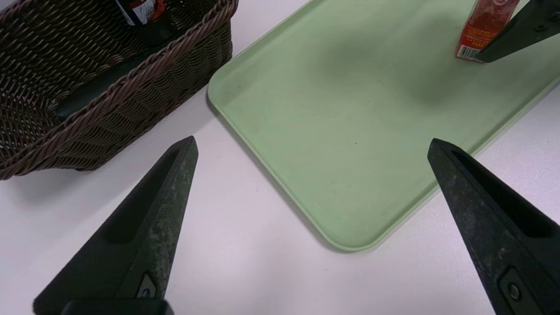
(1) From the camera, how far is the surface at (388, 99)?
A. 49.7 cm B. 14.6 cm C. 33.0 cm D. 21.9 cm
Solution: C
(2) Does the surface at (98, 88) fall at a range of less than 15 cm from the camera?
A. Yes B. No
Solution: B
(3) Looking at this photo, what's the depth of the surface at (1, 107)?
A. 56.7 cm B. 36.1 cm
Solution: B
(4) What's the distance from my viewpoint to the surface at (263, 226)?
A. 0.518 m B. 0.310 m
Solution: B
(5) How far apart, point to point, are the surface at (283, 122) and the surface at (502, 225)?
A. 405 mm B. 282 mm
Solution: B
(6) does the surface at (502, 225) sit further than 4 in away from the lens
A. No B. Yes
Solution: A
